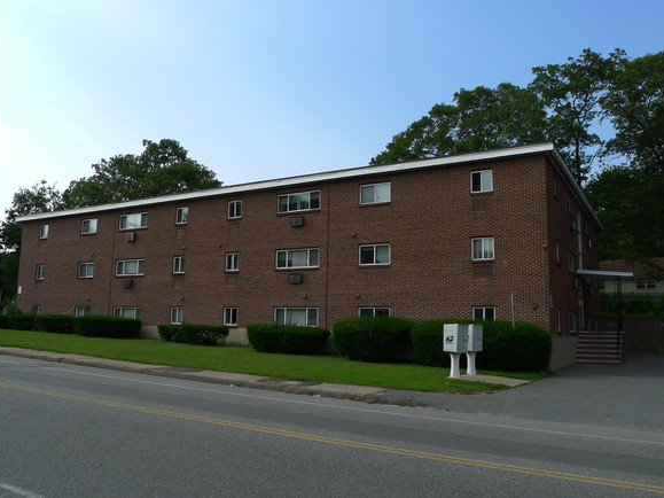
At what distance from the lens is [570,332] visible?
25.1 m

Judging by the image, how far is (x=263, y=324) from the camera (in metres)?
24.8

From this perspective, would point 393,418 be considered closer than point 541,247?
Yes

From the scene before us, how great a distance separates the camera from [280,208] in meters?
27.6

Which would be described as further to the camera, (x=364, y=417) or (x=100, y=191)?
(x=100, y=191)

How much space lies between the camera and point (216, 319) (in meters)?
28.6

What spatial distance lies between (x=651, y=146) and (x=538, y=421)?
39.3 metres

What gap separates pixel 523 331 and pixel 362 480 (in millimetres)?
14205

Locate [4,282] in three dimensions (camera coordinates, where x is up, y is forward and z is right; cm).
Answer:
(-363, 6088, -3517)

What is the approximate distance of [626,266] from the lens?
170 ft

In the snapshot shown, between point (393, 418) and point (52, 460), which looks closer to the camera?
point (52, 460)

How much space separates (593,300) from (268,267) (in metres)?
19.4

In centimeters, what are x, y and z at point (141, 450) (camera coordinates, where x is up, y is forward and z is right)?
(-231, 654, -219)

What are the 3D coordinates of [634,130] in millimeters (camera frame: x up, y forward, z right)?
(8903, 42912, 22703)

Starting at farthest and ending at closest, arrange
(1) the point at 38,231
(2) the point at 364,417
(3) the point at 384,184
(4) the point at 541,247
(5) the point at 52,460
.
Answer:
(1) the point at 38,231 → (3) the point at 384,184 → (4) the point at 541,247 → (2) the point at 364,417 → (5) the point at 52,460

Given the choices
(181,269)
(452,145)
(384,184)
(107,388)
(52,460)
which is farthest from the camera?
(452,145)

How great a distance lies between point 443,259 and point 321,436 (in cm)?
1576

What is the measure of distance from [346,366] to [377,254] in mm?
6840

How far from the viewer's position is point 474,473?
5866 mm

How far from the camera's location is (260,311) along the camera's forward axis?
1068 inches

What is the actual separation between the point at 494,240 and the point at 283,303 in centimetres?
1009

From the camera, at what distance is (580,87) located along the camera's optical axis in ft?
146

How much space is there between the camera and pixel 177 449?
6640mm
